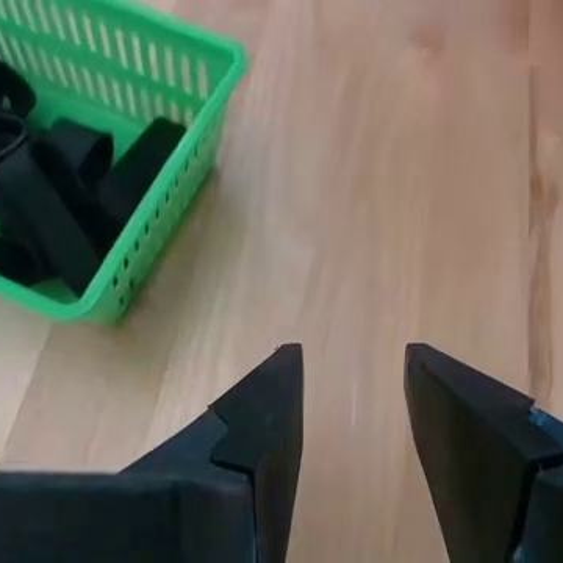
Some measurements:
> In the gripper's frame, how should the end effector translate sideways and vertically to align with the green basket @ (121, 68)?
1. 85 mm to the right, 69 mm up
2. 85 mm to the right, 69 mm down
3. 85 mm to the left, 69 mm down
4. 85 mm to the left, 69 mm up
4
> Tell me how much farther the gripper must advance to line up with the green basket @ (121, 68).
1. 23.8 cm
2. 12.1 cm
2
